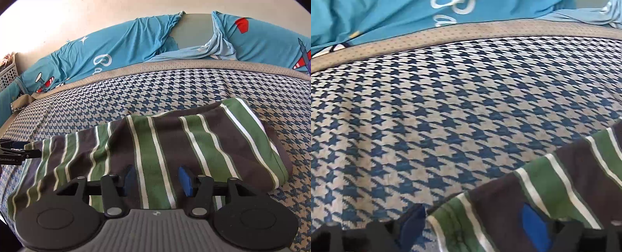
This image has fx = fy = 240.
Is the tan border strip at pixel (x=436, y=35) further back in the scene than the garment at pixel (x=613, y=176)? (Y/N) Y
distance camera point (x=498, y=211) 15.4 cm
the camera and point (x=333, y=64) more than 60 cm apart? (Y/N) N
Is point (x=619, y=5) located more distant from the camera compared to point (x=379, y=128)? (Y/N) Y
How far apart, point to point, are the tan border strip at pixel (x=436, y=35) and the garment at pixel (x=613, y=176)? 32.3 cm
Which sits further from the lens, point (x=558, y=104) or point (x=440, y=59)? point (x=440, y=59)
